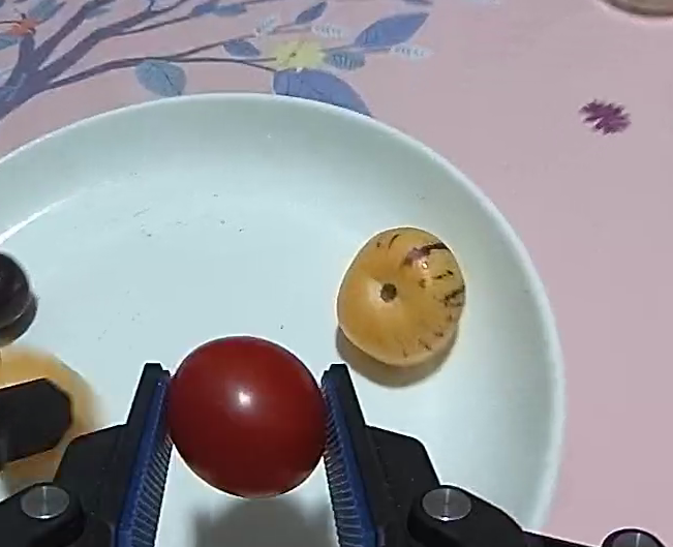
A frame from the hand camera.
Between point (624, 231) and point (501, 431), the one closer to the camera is point (501, 431).
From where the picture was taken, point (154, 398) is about 107 millimeters away.
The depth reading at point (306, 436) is 112 millimeters.
